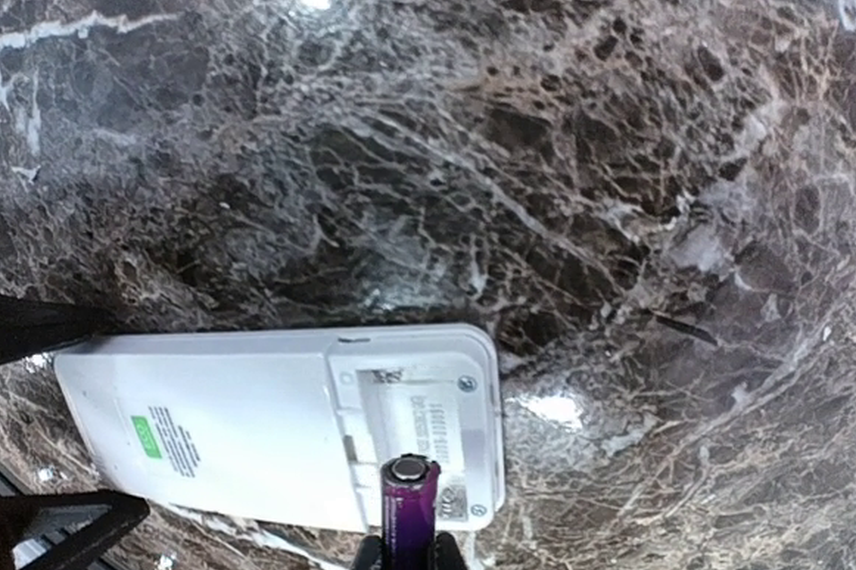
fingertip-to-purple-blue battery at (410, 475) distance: 1 inch
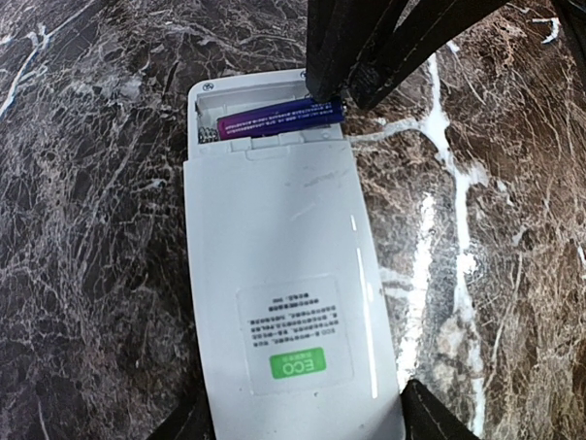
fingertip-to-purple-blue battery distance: 4 inches
